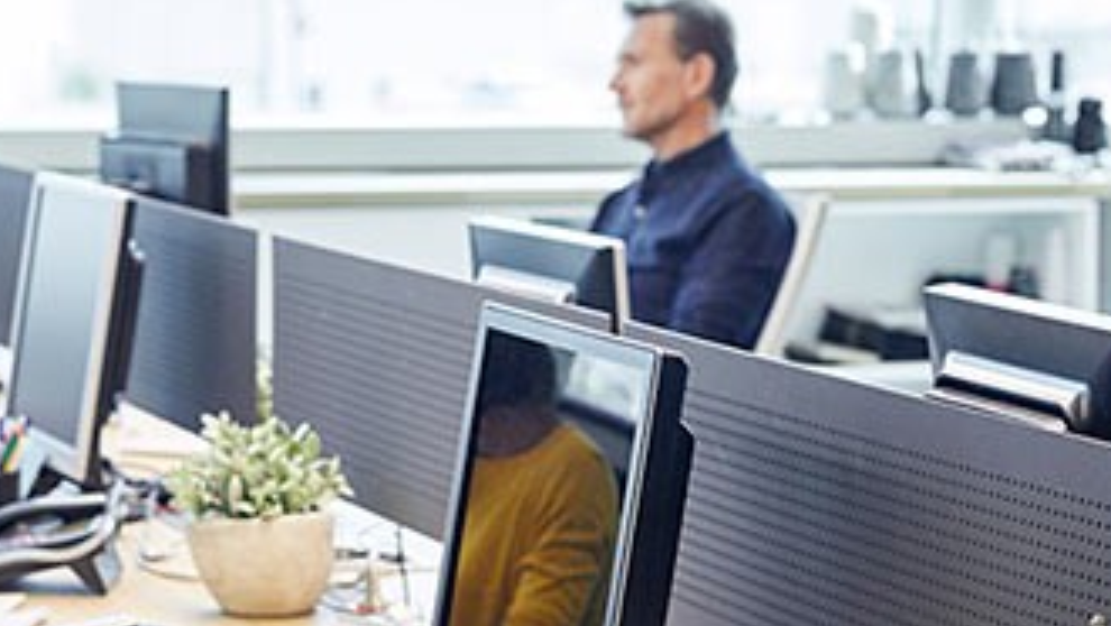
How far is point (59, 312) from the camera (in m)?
3.848
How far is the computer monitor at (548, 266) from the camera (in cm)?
369.3
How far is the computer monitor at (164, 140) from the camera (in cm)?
471.5
